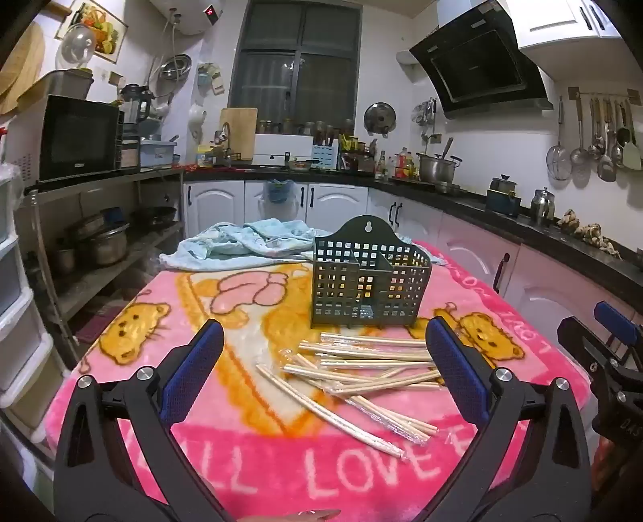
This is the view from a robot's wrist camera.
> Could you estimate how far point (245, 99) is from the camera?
186.7 cm
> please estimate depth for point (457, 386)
7.4 cm
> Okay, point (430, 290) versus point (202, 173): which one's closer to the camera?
point (430, 290)
